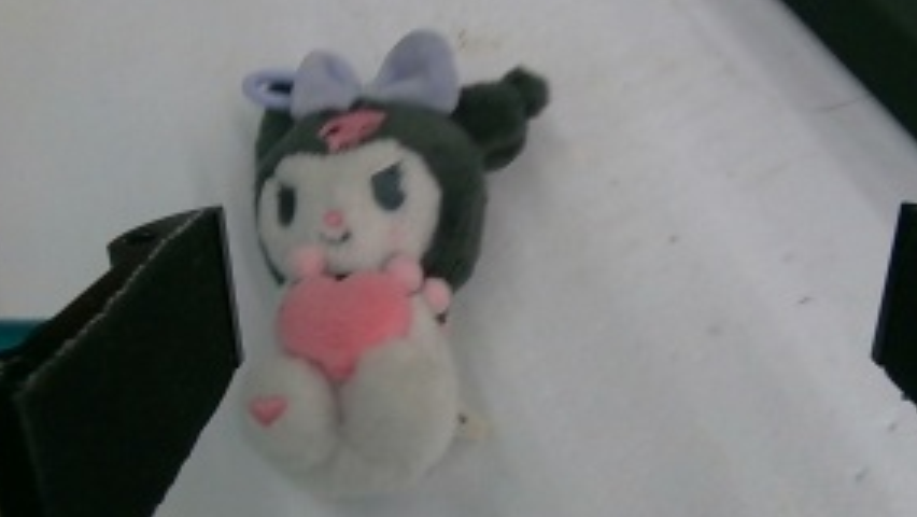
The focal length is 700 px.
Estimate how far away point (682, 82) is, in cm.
26.3
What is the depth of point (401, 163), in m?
0.174
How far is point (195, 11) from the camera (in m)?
0.269
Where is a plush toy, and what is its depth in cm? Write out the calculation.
Location: (379, 150)
Edge pixels: (395, 47), (399, 486)
Span in pixels = sqrt((399 - 395)^2 + (486 - 47)^2) = 439 px
Actual span ≈ 11.7 cm
Distance = focal length * actual span / span in pixels = 700 * 11.7 / 439 = 18.7 cm
